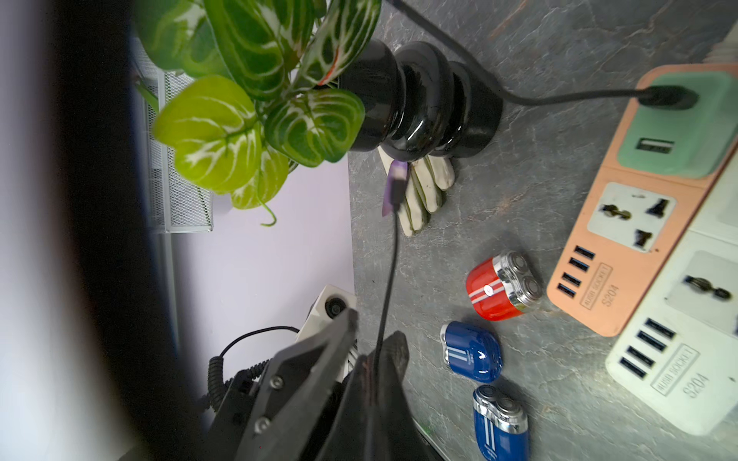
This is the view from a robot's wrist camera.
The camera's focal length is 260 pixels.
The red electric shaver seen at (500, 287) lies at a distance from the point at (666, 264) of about 0.111 m.
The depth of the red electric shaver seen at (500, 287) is 0.244 m.
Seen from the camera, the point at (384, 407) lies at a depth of 0.070 m.
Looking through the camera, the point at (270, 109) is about 0.118 m away.
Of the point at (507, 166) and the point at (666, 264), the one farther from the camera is the point at (507, 166).
